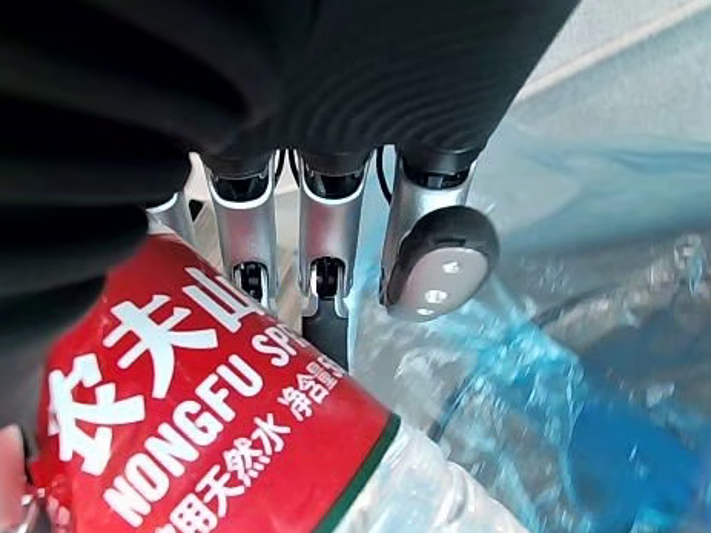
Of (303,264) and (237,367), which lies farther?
(303,264)

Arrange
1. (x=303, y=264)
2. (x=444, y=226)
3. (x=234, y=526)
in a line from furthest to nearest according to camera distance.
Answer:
(x=303, y=264) > (x=444, y=226) > (x=234, y=526)

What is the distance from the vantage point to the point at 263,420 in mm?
79

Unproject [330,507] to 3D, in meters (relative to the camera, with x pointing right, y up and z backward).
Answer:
(-0.004, -0.040, -0.074)

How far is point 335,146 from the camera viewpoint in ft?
0.259

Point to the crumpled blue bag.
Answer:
(615, 443)

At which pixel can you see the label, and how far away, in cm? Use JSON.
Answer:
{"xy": [200, 443], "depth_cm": 7.4}

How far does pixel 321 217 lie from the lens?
4.99 inches

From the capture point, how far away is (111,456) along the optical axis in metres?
0.072

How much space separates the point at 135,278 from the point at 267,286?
0.055 m

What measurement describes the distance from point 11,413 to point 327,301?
0.293 ft

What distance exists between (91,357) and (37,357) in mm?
23

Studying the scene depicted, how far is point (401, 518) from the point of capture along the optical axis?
0.256ft

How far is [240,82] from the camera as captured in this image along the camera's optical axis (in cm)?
5.3

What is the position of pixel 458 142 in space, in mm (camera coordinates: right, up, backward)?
(17, 21, -85)

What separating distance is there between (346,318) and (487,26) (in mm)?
93

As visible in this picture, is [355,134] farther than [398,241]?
No

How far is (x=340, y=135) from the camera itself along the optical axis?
0.076 metres

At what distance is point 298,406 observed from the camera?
8.3cm
